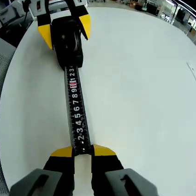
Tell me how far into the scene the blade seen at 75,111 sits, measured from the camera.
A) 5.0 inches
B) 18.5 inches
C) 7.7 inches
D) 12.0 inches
A)
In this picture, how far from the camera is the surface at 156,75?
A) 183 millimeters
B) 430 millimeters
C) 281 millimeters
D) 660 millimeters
A)
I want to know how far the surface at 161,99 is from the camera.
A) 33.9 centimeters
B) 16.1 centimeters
B)
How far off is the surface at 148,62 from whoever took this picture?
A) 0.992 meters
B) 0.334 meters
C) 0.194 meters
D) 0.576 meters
C)
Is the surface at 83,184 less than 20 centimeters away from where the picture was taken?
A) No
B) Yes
B)
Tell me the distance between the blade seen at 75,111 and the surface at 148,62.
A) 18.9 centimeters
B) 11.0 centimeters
A)
